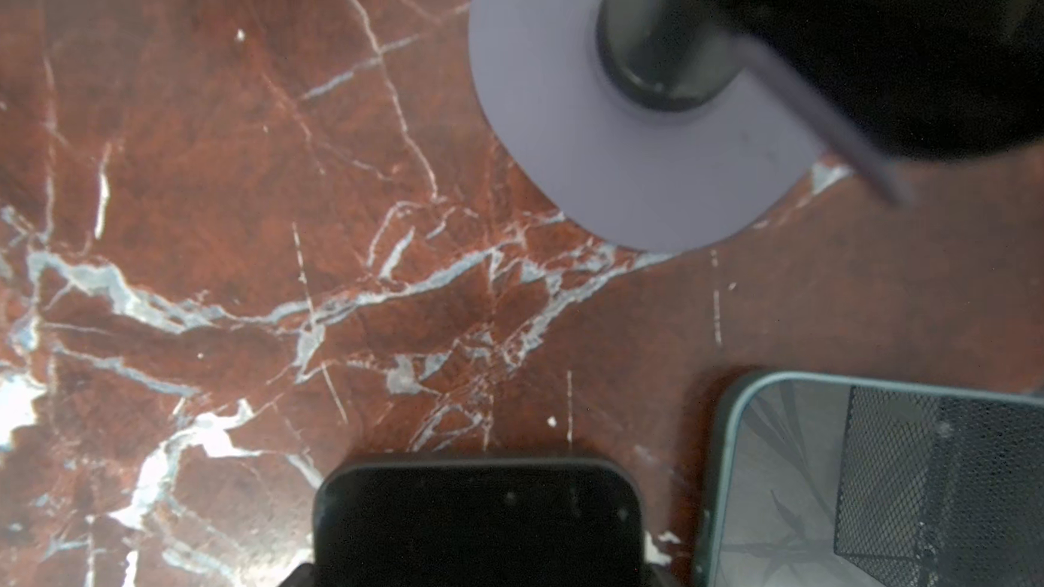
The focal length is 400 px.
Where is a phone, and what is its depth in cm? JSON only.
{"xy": [479, 559], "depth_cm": 8.6}
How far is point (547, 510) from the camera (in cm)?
8.6
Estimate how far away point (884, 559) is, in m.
0.086
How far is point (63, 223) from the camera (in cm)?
9.4
